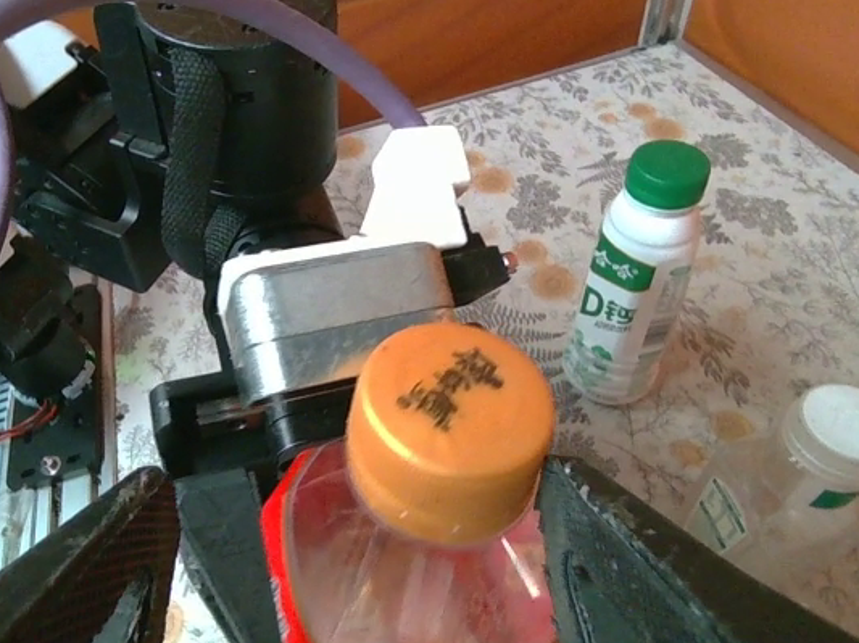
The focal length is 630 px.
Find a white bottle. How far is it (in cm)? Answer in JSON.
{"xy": [629, 306], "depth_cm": 37.7}
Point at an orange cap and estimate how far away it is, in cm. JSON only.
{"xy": [453, 411], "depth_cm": 9.2}
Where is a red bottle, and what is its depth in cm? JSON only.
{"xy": [358, 574], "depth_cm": 11.8}
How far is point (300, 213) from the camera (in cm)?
20.7
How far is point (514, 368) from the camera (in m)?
0.097
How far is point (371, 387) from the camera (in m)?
0.094
